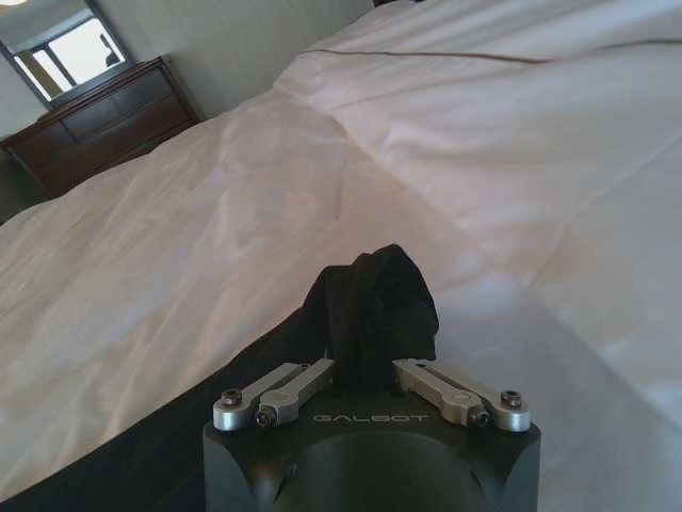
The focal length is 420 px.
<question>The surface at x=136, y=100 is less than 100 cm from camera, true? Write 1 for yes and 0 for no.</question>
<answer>0</answer>
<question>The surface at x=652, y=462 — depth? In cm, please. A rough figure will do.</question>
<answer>It's about 18 cm away.</answer>
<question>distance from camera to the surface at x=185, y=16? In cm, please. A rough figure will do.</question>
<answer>Maybe 293 cm.</answer>
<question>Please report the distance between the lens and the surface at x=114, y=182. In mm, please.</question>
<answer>1203 mm, roughly.</answer>
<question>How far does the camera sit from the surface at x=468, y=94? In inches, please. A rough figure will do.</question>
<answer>Approximately 15 in.</answer>
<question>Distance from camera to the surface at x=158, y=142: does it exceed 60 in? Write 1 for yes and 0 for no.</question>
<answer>1</answer>
